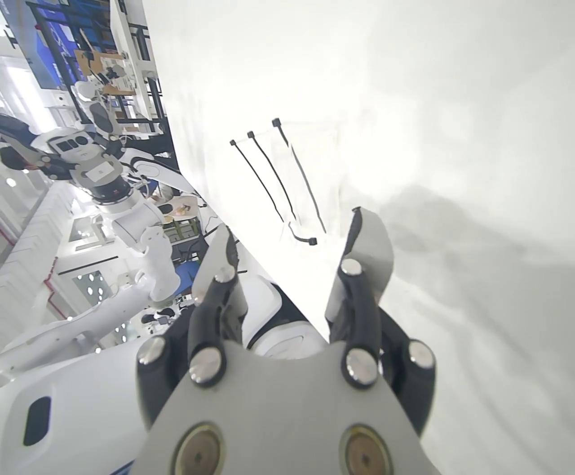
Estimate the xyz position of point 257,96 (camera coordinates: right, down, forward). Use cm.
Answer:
(-4.7, -13.8, 21.7)

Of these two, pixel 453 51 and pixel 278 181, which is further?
pixel 278 181

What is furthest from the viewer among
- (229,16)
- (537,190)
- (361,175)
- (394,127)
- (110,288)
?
(110,288)

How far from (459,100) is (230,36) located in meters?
0.254

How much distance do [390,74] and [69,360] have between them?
2.308 feet

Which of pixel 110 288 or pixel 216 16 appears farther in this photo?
pixel 110 288

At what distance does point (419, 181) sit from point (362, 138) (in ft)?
0.151

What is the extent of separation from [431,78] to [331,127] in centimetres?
6.6

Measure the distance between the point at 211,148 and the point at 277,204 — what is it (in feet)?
0.791

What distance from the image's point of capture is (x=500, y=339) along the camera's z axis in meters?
0.095

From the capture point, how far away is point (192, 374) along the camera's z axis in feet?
0.177

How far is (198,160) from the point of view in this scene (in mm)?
486

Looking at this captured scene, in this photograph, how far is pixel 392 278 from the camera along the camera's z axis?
0.445 ft

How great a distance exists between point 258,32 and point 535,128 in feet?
0.719

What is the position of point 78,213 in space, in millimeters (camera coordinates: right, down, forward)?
(-4237, -184, 3833)

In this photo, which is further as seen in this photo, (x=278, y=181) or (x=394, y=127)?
(x=278, y=181)

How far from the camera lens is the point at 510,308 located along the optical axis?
0.294 feet

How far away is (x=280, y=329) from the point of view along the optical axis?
0.517 m

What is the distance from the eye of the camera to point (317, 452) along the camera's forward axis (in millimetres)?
45

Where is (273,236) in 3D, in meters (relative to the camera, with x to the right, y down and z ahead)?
(-0.037, 0.018, 0.273)

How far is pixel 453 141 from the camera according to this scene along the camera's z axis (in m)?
0.091

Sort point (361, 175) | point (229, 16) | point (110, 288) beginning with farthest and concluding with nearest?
point (110, 288), point (229, 16), point (361, 175)

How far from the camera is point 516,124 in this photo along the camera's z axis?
7.5 centimetres
